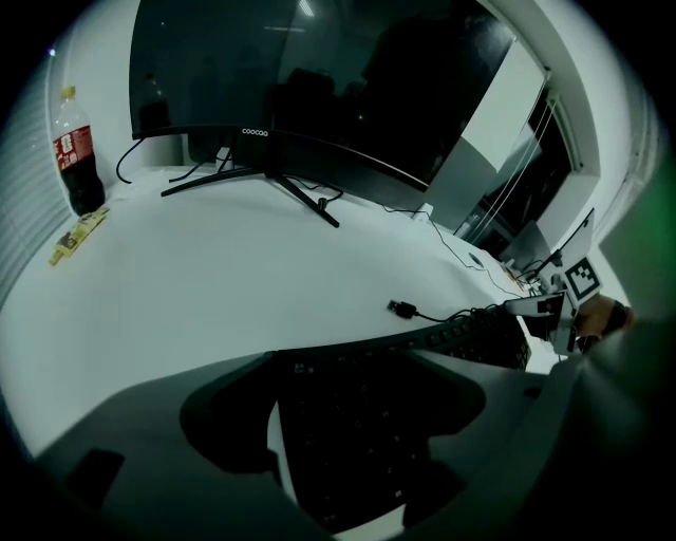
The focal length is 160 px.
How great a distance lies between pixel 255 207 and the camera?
0.230 meters

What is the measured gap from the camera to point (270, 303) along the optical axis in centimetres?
13.9

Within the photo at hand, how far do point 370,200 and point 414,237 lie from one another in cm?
15.5

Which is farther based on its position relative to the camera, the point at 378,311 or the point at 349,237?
the point at 349,237

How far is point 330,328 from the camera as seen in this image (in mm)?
141

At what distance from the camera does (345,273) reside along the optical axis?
195 mm

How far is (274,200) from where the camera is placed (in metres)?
0.261

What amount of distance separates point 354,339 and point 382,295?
0.234 ft

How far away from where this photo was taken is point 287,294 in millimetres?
151

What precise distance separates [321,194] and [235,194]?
0.180m

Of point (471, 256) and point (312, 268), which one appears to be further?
point (471, 256)

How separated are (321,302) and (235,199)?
0.234m

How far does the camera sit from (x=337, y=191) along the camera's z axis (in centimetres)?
37.4

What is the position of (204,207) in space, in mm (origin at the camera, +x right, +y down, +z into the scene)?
(-206, -100, 196)

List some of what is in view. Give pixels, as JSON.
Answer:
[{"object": "loose cable plug", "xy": [399, 308]}, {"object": "keyboard", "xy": [365, 434]}]

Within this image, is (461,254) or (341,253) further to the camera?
(461,254)

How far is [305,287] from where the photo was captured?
0.534 ft

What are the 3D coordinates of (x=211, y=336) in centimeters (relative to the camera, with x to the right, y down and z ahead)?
(-9.9, 5.1, 10.3)
